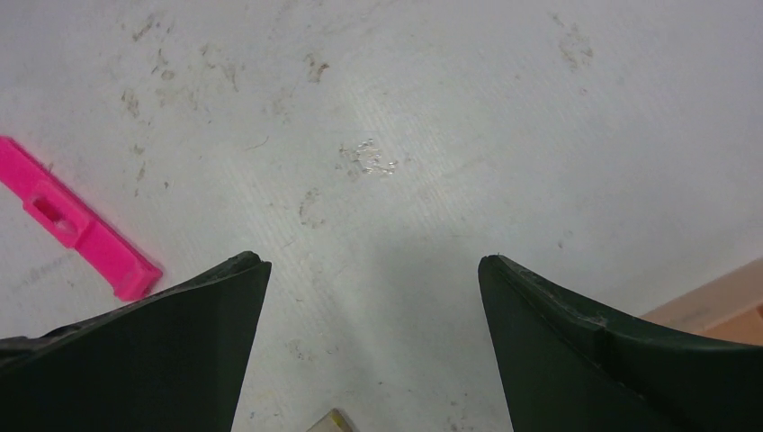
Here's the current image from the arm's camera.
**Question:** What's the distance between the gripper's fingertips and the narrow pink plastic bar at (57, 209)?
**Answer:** 240 millimetres.

